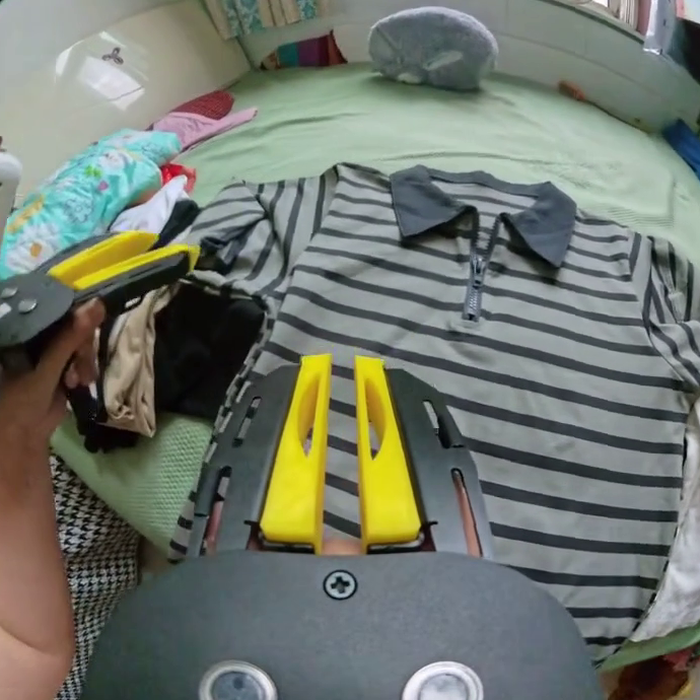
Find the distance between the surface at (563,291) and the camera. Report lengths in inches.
11.3 in
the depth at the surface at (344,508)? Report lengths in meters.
0.237 m
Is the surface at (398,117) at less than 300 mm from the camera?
No
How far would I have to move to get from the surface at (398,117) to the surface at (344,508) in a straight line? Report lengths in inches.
31.3 in
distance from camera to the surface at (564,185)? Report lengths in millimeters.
384 mm
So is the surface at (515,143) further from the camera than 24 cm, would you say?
Yes
